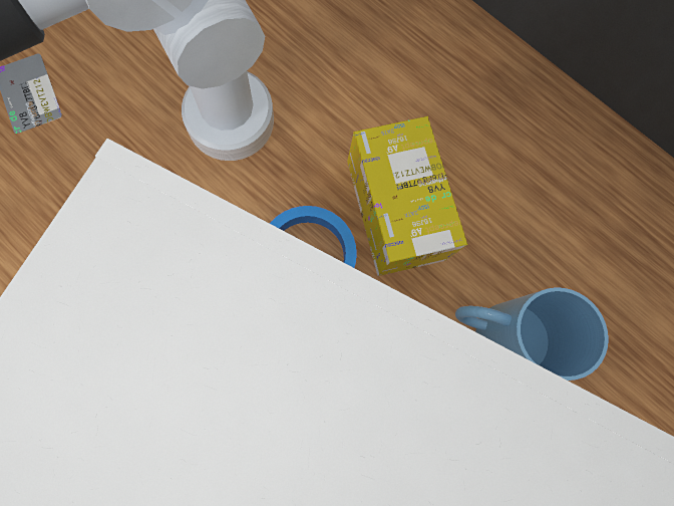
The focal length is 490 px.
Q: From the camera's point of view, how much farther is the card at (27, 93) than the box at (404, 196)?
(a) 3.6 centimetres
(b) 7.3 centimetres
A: (b)
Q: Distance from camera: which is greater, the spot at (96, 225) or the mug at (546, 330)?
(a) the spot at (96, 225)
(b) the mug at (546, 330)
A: (b)
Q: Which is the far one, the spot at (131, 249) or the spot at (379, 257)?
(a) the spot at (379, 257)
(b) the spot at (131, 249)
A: (a)
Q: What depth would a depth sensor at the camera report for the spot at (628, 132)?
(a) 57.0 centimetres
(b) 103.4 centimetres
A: (a)
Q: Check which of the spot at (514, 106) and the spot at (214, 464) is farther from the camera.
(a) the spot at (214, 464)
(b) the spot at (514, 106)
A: (b)
